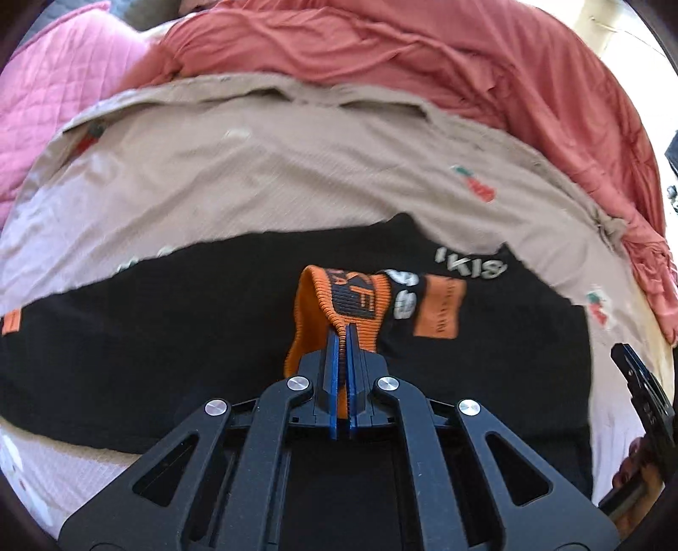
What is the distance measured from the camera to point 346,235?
0.211 m

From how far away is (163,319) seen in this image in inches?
5.86

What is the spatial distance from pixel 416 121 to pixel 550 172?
0.300 m

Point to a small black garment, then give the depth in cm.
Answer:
[148, 331], 14.2 cm

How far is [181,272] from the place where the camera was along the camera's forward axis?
16.9cm

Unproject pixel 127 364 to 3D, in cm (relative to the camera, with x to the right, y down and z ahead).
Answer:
(-14.2, 6.3, 12.6)

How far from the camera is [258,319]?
0.163 meters

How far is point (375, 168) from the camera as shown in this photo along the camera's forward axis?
274mm

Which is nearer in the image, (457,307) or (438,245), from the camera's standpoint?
(457,307)

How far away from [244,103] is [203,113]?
0.060 meters

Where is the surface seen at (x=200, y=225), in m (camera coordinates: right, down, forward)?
(-0.119, -0.039, 0.201)

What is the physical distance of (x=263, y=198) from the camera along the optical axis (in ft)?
0.744

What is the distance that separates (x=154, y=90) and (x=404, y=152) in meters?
0.366

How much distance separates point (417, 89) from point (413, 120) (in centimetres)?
10.2

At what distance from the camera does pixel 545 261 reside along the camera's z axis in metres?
0.270

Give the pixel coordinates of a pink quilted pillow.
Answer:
(54, 85)

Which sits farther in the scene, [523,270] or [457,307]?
[523,270]

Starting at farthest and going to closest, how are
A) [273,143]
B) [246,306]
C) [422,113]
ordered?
1. [422,113]
2. [273,143]
3. [246,306]

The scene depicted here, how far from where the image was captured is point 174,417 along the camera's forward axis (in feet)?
0.370
